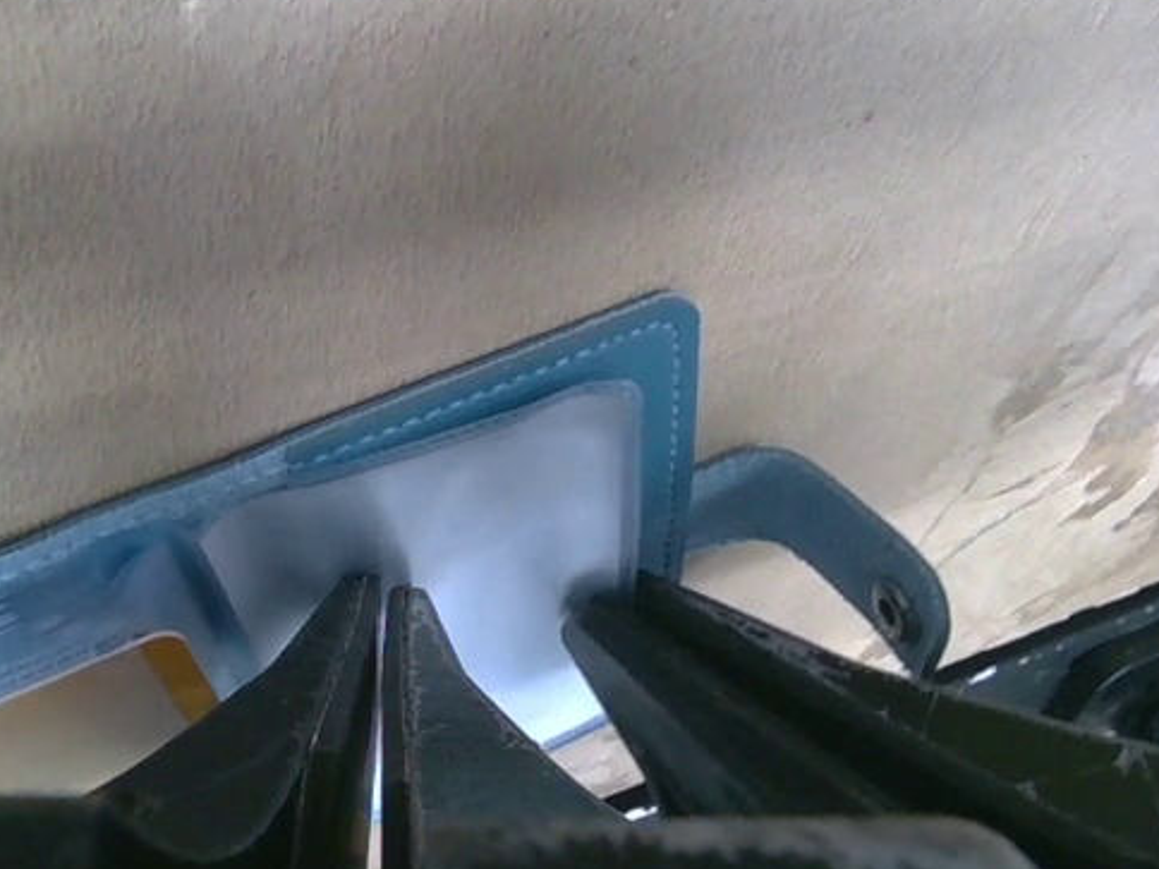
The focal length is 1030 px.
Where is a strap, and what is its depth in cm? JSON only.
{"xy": [769, 496], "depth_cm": 17.0}
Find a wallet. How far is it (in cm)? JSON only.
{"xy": [501, 489], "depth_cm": 14.4}
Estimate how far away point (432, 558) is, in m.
0.148
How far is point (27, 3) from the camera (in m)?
0.084
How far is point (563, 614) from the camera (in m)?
0.166
